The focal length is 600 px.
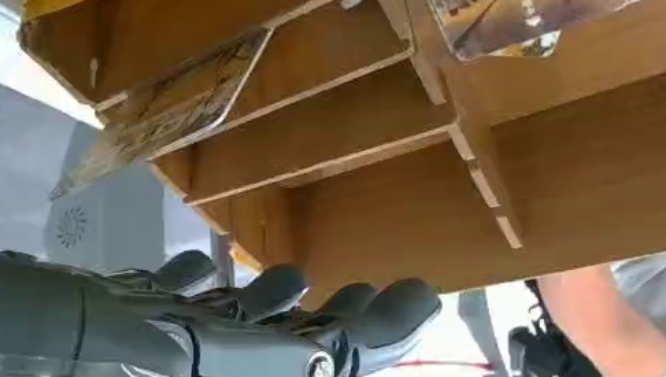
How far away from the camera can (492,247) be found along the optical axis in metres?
0.227

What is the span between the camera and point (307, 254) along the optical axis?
0.264m

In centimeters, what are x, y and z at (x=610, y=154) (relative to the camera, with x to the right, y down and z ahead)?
(9.5, -1.2, 21.8)

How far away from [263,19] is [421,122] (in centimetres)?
5.5

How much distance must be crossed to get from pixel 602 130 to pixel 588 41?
3.3 cm

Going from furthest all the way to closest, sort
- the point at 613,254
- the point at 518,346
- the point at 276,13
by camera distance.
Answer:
1. the point at 518,346
2. the point at 613,254
3. the point at 276,13

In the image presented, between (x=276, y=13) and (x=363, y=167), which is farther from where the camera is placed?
(x=363, y=167)

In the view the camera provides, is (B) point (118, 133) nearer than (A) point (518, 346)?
Yes

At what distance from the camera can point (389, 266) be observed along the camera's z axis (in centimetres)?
24.4

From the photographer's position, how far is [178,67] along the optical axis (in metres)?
0.164

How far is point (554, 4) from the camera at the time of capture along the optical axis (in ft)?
0.630

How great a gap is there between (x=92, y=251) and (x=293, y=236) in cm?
104.5

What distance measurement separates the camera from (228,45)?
0.520ft

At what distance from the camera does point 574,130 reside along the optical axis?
0.741ft

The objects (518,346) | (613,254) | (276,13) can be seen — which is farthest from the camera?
(518,346)

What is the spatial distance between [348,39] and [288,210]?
0.392 feet

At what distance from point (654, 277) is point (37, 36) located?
33.67 inches

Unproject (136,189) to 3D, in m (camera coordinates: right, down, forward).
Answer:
(-0.444, 0.003, 1.295)

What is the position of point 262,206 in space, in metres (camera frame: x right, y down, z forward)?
(-0.031, 0.007, 0.251)

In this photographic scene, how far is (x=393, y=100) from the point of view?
181 mm

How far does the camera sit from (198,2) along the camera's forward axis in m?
0.166

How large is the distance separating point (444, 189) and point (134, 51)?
0.431 feet

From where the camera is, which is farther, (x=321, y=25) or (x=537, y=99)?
(x=537, y=99)
